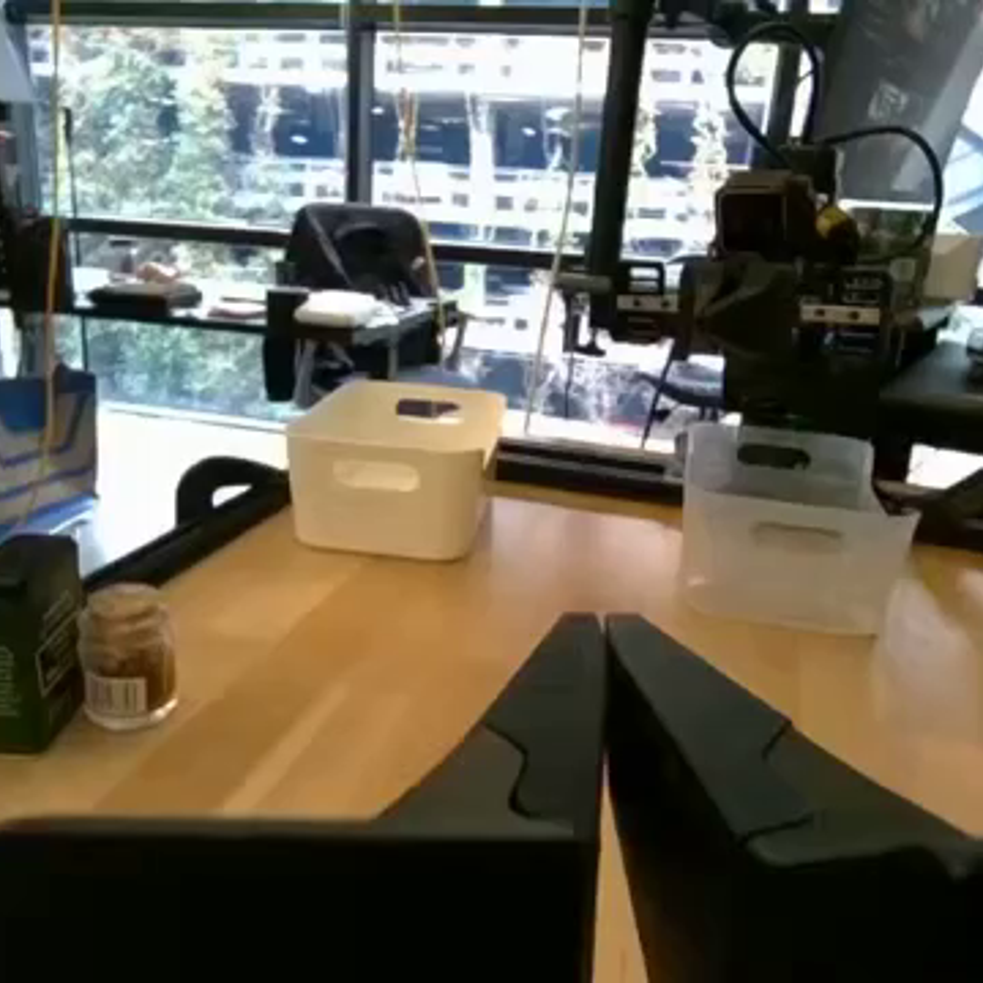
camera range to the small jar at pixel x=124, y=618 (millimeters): 392
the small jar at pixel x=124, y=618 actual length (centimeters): 6.4
